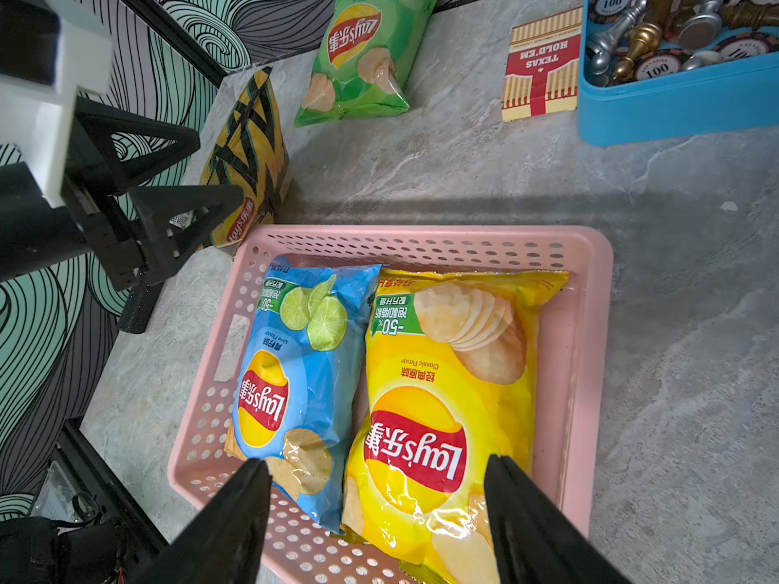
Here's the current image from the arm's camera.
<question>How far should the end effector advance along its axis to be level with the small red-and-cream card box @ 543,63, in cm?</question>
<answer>29.8 cm</answer>
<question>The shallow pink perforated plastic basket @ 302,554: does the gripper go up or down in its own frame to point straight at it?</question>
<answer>down</answer>
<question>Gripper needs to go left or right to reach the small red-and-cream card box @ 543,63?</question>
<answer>right</answer>
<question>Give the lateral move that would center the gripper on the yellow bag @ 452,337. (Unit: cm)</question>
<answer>5.6 cm right</answer>
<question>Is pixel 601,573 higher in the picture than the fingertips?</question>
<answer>no</answer>
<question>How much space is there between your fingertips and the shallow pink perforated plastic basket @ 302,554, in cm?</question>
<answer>19.5 cm</answer>
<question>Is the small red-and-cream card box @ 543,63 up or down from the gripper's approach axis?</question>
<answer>up</answer>
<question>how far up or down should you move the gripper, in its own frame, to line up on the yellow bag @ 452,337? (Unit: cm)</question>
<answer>4.4 cm down</answer>
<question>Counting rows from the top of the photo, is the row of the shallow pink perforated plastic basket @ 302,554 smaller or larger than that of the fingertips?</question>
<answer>larger</answer>
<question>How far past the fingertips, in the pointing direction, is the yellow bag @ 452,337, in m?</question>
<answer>0.131 m</answer>
